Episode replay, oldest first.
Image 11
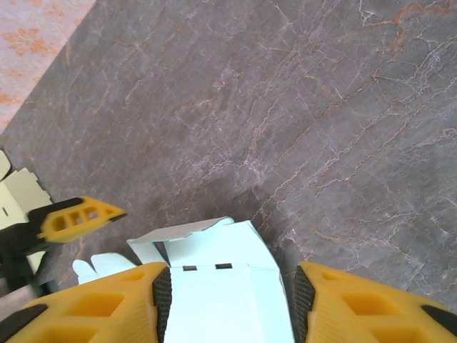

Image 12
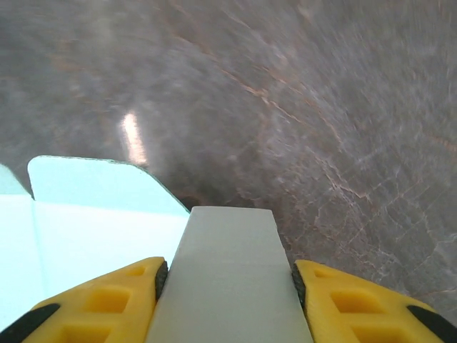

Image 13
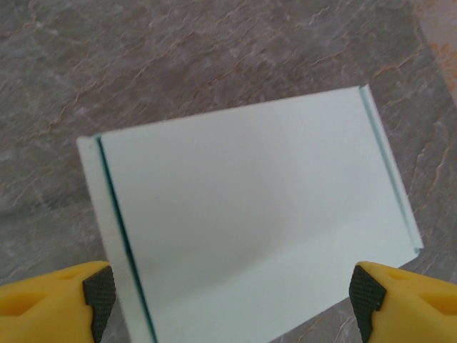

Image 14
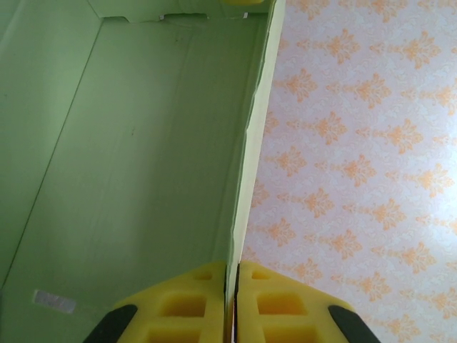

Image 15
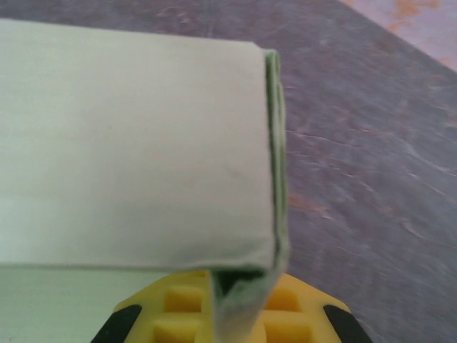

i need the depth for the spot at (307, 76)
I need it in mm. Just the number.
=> 236
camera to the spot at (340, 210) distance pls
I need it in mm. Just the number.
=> 155
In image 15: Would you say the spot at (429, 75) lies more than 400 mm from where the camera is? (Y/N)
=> N.
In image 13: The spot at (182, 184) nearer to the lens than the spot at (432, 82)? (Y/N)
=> Y.
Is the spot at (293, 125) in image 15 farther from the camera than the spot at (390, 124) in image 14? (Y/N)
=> N.
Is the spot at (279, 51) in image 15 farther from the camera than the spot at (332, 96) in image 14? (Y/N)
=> N.
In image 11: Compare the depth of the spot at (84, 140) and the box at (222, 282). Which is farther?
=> spot at (84, 140)
